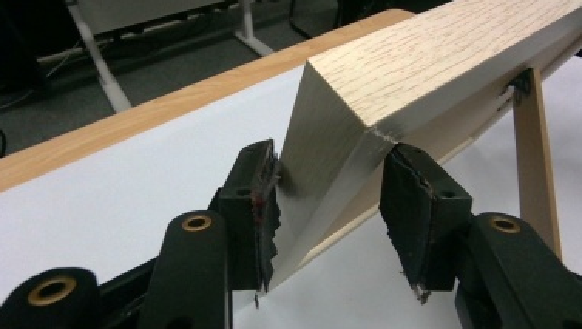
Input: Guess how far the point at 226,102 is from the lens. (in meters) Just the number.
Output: 0.393
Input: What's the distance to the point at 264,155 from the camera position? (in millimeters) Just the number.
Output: 96
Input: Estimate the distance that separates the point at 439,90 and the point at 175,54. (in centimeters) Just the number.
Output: 197.6
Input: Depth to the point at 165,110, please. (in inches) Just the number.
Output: 16.5
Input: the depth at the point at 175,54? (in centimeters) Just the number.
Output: 184.6
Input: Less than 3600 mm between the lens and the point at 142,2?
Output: yep
